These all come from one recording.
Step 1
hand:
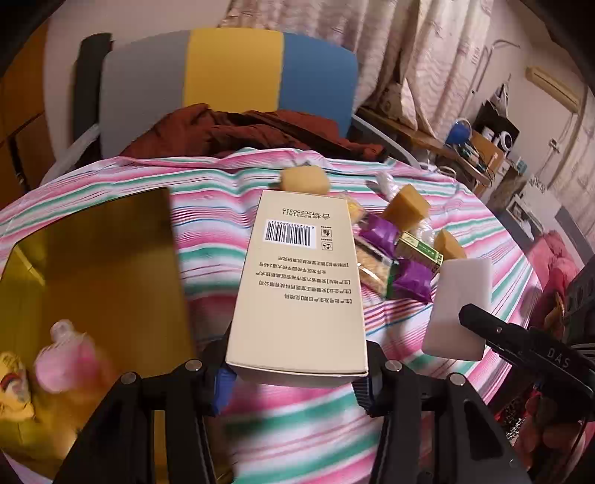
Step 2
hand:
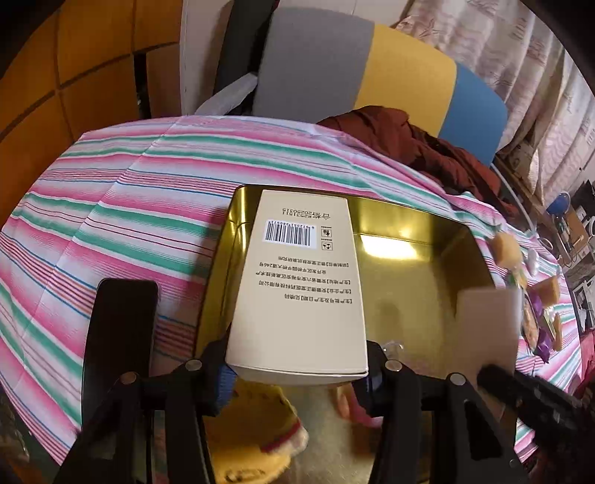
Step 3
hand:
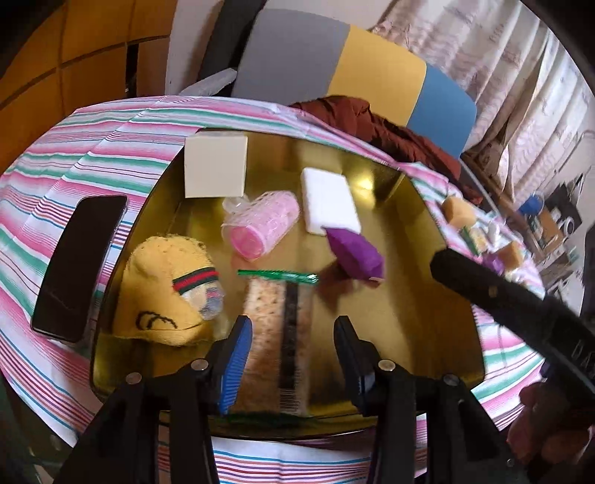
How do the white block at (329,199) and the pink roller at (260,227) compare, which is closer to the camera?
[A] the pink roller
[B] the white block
[A] the pink roller
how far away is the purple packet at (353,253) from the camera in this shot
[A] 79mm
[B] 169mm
[B] 169mm
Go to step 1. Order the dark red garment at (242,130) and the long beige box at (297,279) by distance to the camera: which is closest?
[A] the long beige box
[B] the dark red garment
[A] the long beige box
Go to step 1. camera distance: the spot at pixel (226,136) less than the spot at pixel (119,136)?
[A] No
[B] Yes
[B] Yes
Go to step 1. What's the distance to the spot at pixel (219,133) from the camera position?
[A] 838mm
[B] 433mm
[B] 433mm
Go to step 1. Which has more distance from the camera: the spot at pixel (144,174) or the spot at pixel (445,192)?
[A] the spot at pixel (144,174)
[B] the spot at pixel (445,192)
[B] the spot at pixel (445,192)
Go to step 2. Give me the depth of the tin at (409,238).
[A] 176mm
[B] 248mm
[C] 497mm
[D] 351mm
[B] 248mm
